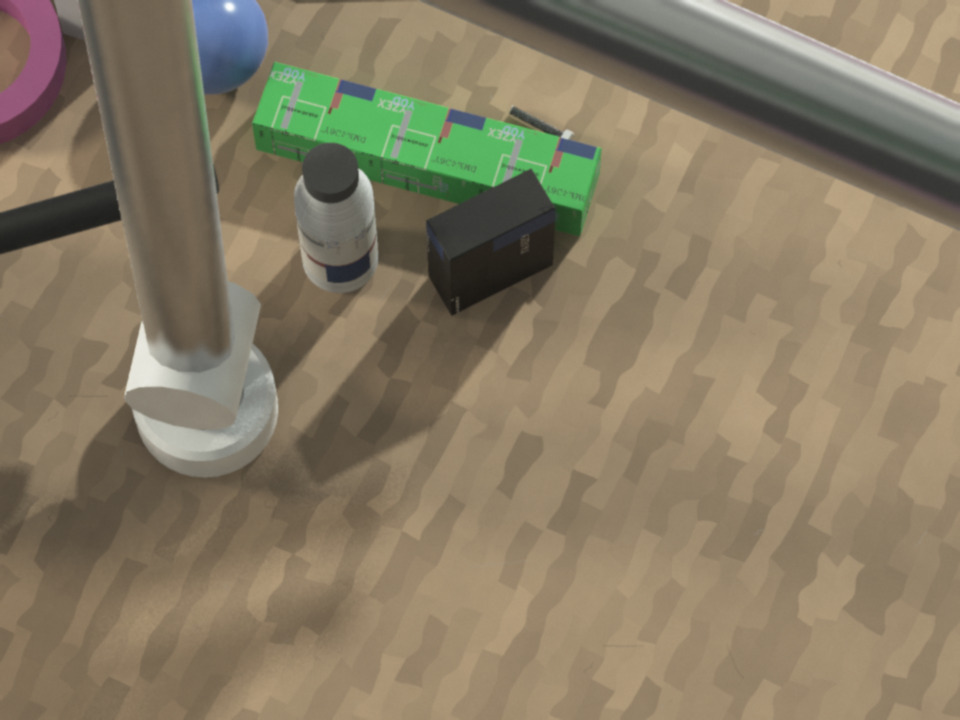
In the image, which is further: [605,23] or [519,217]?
[519,217]

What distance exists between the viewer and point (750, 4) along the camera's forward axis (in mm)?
1815

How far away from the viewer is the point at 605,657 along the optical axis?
1671mm

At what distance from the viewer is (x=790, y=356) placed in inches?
68.28

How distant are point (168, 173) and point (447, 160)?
0.391 meters

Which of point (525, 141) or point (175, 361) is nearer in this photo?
point (175, 361)

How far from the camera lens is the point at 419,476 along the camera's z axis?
5.607 feet

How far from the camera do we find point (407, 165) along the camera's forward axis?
1.739 metres

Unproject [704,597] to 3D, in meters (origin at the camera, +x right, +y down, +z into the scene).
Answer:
(0.122, 0.130, 1.683)

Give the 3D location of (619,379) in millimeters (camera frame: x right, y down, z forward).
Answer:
(78, 11, 1729)

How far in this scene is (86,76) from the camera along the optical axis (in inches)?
70.80

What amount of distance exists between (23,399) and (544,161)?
321mm

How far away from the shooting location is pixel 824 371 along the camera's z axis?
1.731m

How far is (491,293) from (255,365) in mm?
144

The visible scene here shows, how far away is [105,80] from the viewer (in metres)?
1.290

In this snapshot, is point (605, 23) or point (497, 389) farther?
point (497, 389)

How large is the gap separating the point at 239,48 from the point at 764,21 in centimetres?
61.0
